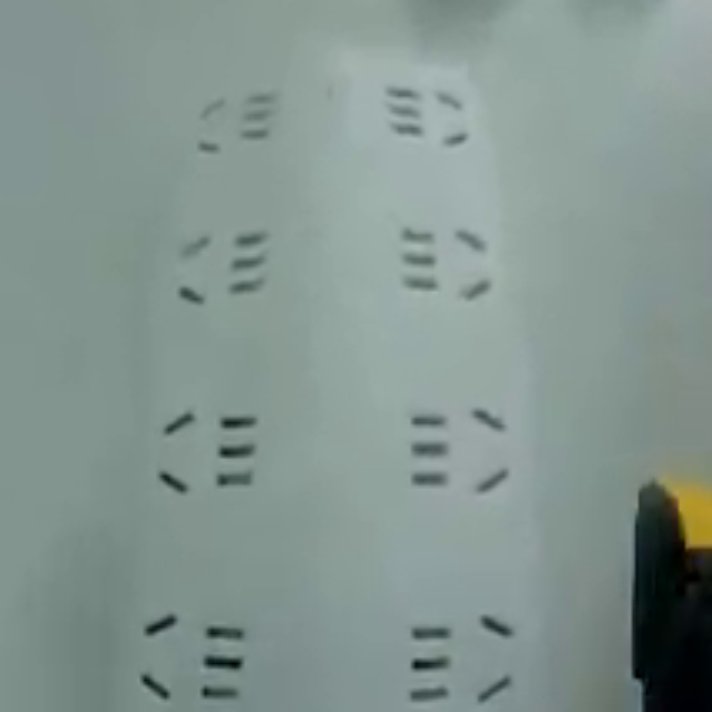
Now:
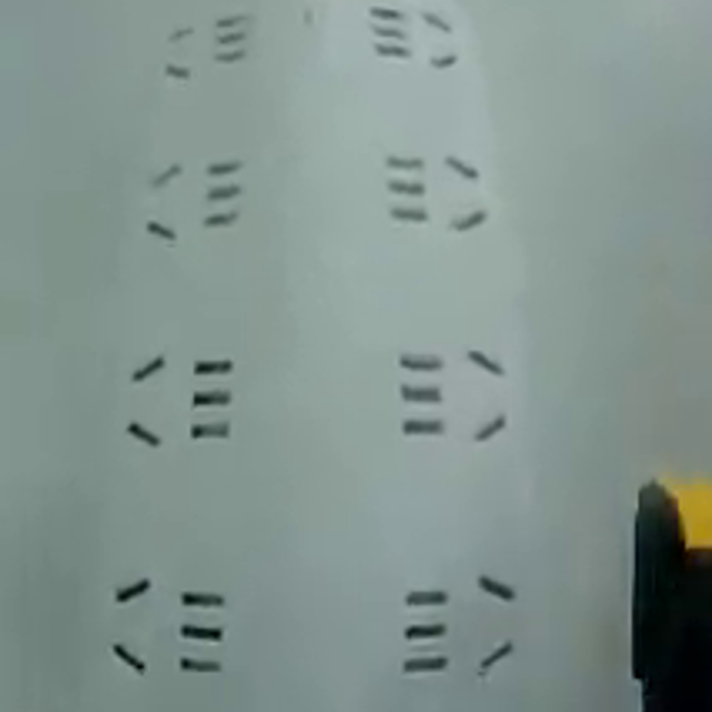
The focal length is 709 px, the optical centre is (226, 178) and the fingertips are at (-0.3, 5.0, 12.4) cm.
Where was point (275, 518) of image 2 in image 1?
[293, 560]
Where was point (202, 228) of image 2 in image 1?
[228, 294]
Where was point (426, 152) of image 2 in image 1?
[437, 225]
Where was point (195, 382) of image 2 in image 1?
[221, 436]
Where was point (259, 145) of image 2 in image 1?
[283, 218]
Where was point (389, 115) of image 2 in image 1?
[404, 190]
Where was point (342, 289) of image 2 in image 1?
[359, 352]
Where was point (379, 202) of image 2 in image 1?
[393, 272]
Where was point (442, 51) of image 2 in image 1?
[454, 129]
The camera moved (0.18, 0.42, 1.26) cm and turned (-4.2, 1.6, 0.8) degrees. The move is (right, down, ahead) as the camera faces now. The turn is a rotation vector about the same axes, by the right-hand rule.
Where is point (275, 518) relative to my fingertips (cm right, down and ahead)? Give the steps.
Match in image 1: (293, 560)
Lens distortion: too large to triangulate
Estimated depth: about 11.9 cm
Right of the camera: about 0.9 cm
Down from the camera: about 6.2 cm
From the fingertips = (right, down, depth) - fingertips = (0.9, 6.2, 11.9) - (-0.3, 5.0, 12.4) = (1.2, 1.2, -0.5) cm
Between the fingers? maybe
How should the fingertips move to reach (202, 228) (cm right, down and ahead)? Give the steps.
Match in image 1: (228, 294)
Lens distortion: too large to triangulate
Estimated depth: about 15.0 cm
Right of the camera = (x - centre x) * depth / focal length = (202 - 226) * 15.0 / 709 = -0.5 cm
Down from the camera = (y - centre y) * depth / focal length = (228 - 178) * 15.0 / 709 = 1.1 cm
From the fingertips = (right, down, depth) - fingertips = (-0.5, 1.1, 15.0) - (-0.3, 5.0, 12.4) = (-0.2, -3.9, 2.6) cm
Between the fingers? no
